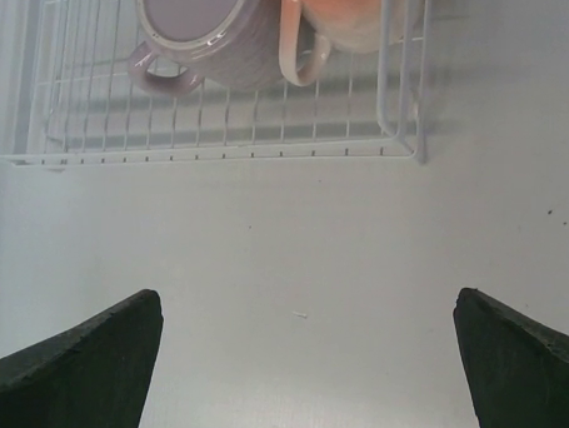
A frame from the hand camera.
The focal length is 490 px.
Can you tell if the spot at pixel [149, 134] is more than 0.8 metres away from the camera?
no
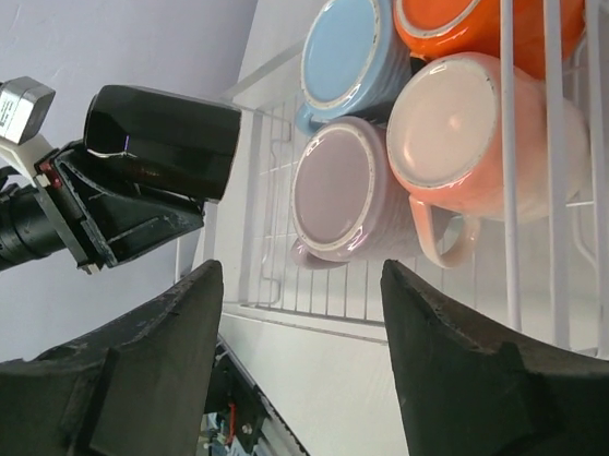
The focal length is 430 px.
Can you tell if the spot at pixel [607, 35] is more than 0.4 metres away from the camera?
no
